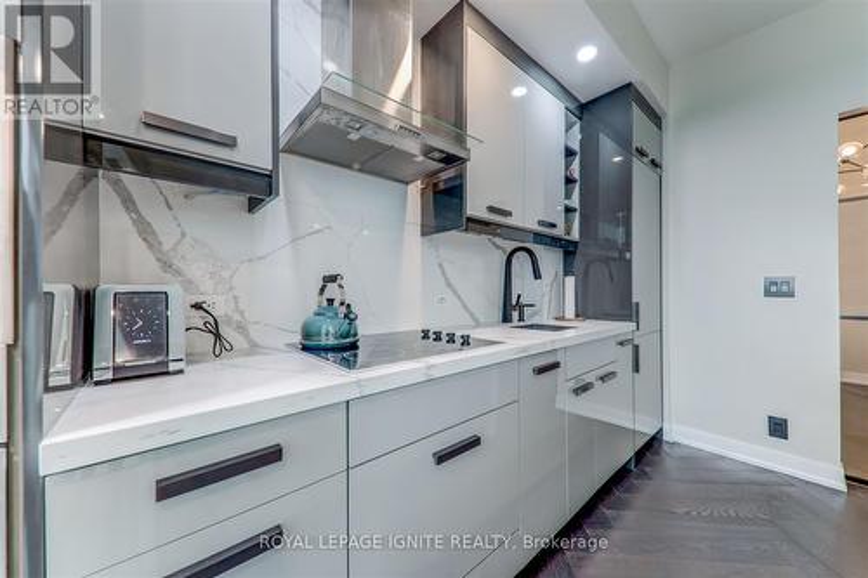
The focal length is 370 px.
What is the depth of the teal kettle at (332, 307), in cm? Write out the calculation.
Edge pixels: (330, 273), (330, 352)
True size ≈ 25.1 cm
Apparent size = 352 − 273 = 79 px
Depth = focal length × true size ÷ apparent size = 370 × 25.1 ÷ 79 = 117.6 cm
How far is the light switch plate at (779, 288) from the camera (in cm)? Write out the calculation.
Edge pixels: (763, 287), (795, 287)
True size ≈ 19.4 cm
Apparent size = 795 − 763 = 32 px
Depth = focal length × true size ÷ apparent size = 370 × 19.4 ÷ 32 = 224.3 cm
